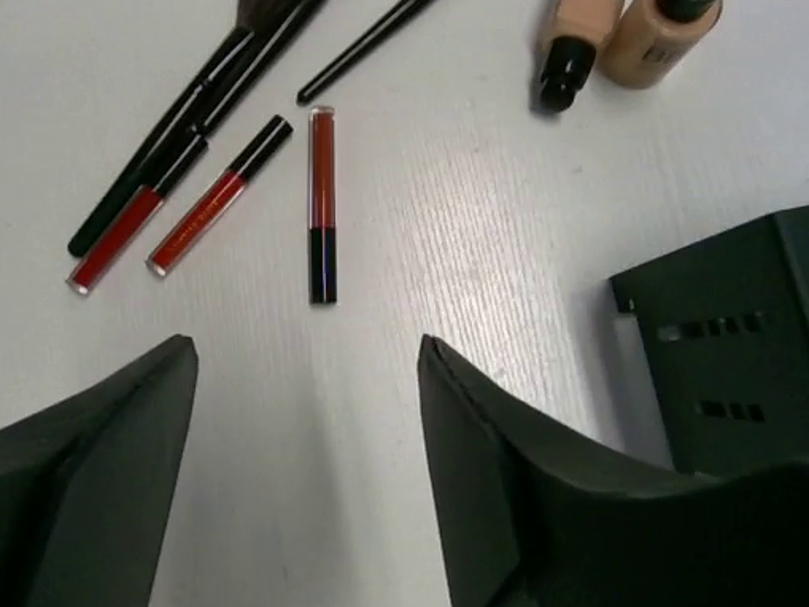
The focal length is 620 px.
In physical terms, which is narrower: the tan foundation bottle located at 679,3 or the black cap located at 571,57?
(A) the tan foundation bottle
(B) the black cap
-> (B) the black cap
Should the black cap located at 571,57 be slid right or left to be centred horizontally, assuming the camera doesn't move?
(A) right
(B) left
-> (B) left
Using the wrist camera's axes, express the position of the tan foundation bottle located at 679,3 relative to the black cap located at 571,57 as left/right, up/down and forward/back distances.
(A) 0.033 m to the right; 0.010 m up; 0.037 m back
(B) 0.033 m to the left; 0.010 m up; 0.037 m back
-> (A) 0.033 m to the right; 0.010 m up; 0.037 m back
